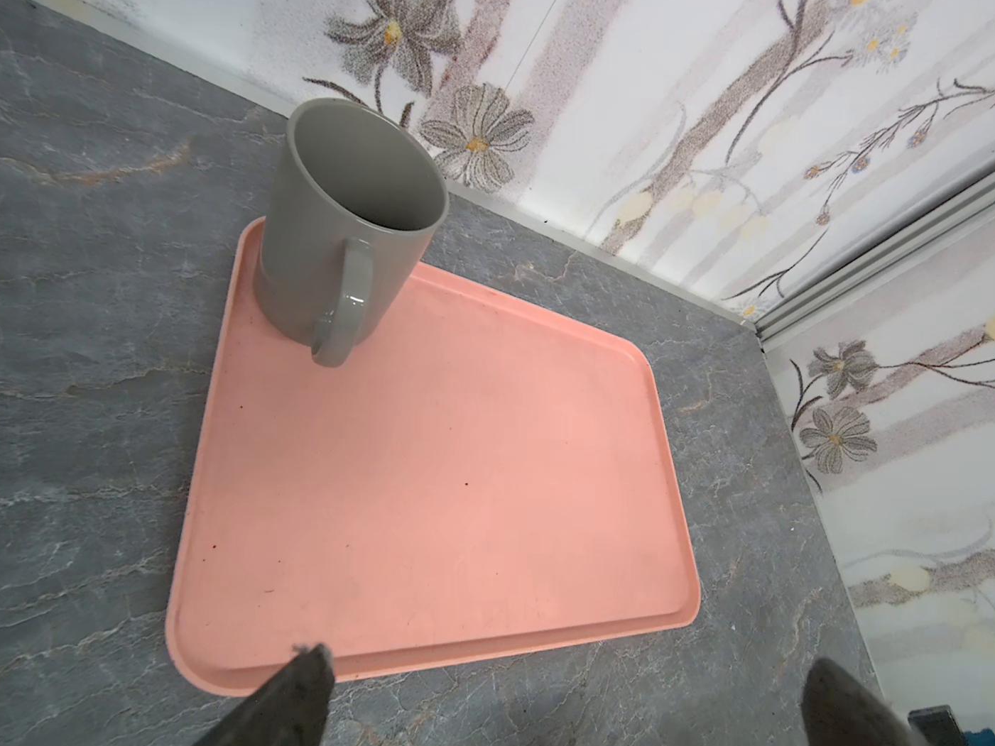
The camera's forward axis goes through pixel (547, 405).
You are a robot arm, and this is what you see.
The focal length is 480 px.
With the camera at the origin and axes x right, y down, z forward, what are the coordinates of the tall grey mug in cm?
Answer:
(-12.5, -11.9, 28.5)
